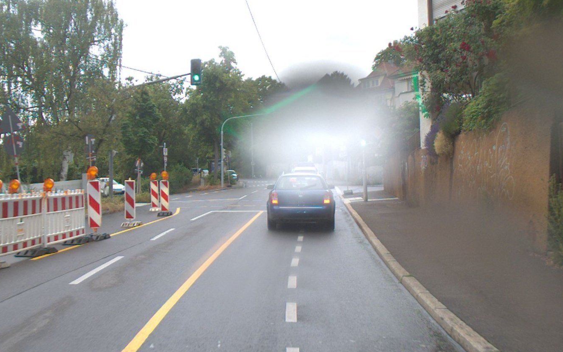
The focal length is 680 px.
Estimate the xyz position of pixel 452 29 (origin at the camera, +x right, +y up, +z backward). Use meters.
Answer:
(4.83, 3.94, -19.44)

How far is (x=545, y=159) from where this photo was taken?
1122cm

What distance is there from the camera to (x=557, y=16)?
9.58 m

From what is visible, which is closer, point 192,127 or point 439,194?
point 439,194

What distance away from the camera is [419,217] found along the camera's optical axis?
19.1 m

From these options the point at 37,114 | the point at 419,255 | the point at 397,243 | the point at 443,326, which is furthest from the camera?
the point at 37,114

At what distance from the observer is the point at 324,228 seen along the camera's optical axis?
17.9 m

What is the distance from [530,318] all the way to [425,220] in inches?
455

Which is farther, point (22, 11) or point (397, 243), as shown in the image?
point (22, 11)

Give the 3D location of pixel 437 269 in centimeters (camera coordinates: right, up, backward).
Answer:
(223, -127, -991)

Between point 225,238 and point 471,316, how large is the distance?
9.69 metres

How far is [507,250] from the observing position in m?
12.0

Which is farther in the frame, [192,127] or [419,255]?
[192,127]

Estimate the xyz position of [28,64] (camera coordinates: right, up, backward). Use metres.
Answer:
(-13.53, 5.67, -35.78)

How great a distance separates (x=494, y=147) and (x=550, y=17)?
4.87 metres

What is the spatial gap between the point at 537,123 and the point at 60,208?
896 centimetres

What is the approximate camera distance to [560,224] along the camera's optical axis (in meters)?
9.93

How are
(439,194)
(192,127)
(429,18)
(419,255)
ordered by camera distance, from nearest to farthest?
(419,255)
(439,194)
(429,18)
(192,127)

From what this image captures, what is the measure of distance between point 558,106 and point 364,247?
15.3ft

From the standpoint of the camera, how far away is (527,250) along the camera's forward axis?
11532mm

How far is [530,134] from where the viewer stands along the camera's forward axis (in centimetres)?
1205

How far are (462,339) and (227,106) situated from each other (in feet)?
178

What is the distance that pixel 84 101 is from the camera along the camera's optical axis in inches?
1347
